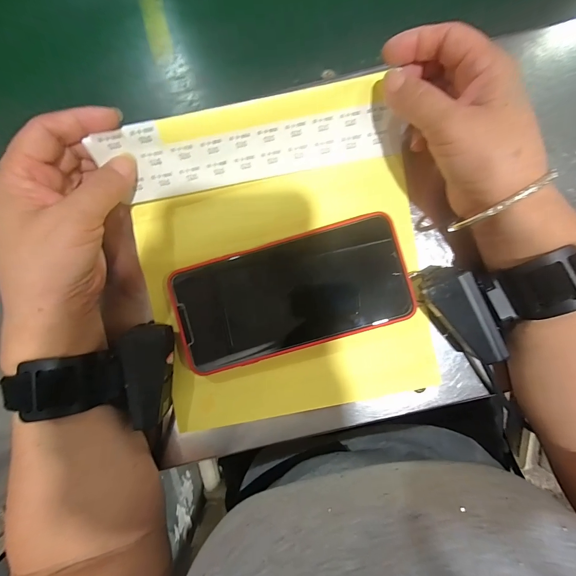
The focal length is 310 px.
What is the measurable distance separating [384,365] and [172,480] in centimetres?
82.7

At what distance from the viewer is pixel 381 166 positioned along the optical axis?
0.771 ft

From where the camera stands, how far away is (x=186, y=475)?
881 mm

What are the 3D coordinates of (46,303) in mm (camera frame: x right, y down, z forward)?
(-138, 9, 179)

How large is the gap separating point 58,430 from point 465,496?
238 millimetres

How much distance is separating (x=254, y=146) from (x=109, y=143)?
91 millimetres

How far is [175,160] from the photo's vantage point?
0.214 m

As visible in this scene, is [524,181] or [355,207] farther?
[355,207]

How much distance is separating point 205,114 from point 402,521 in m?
0.263

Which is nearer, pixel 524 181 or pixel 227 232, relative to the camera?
pixel 524 181

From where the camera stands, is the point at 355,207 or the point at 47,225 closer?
the point at 47,225

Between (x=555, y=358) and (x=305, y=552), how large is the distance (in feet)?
0.617

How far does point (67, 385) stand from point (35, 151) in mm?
137

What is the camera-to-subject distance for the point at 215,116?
201 mm

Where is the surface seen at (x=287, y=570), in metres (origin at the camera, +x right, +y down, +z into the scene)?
(0.000, 0.145, 0.155)

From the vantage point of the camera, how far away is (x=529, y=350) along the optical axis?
201 mm

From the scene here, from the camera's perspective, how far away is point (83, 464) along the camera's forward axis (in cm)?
19.1

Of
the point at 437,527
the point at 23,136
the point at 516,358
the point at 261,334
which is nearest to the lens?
the point at 437,527

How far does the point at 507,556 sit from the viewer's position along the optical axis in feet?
0.453

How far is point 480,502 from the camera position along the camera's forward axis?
162 mm

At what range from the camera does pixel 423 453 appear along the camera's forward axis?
27.2cm

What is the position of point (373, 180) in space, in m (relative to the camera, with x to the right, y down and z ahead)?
(0.066, -0.082, 0.237)

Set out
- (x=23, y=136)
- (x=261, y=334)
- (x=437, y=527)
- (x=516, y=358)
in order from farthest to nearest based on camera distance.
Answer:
(x=261, y=334), (x=516, y=358), (x=23, y=136), (x=437, y=527)
